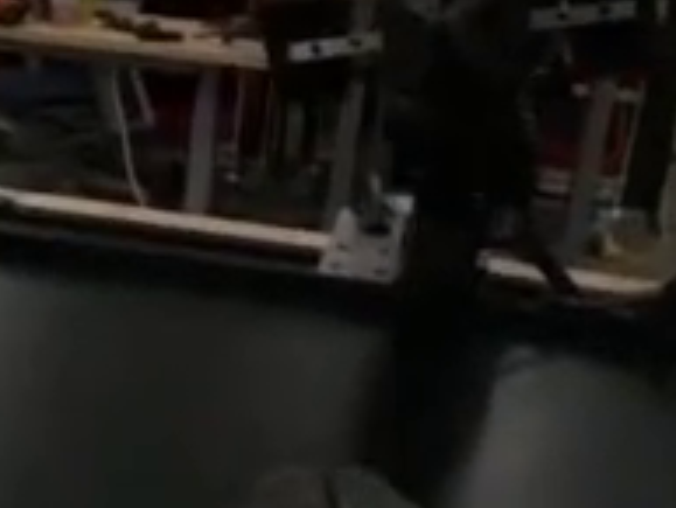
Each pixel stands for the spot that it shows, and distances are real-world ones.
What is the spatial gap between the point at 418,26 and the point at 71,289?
298mm

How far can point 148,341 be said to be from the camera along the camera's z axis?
2.146 feet

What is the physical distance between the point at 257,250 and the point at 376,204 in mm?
103

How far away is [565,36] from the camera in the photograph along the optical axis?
587 millimetres

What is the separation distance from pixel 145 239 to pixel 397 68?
1.048 feet

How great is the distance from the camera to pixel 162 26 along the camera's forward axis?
317.7cm

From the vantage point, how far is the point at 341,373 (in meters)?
0.650

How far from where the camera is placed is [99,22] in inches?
123.03

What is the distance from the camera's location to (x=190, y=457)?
0.523 m

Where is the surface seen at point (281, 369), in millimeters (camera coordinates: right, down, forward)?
(-33, 66, 645)

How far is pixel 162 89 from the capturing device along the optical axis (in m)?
3.742

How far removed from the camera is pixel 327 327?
2.363 feet

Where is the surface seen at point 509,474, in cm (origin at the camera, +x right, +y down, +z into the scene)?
(8.2, 10.7, 55.3)

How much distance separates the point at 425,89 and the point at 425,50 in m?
0.018

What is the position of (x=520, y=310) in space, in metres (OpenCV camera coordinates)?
(0.119, 0.038, 0.767)

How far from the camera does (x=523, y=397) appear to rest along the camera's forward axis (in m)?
0.651
